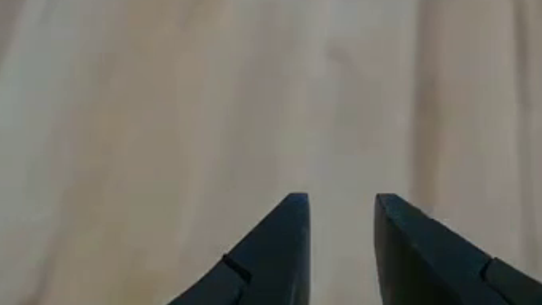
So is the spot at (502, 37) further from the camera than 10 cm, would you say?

Yes

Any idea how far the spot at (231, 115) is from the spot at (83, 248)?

7.5 cm

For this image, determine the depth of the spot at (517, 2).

22.3 cm

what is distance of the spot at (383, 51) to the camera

21.9 cm

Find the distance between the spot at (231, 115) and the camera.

21.4 cm

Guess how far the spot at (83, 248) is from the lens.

19.9 cm

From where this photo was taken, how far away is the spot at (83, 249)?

19.9 cm

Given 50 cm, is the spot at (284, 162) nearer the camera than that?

Yes

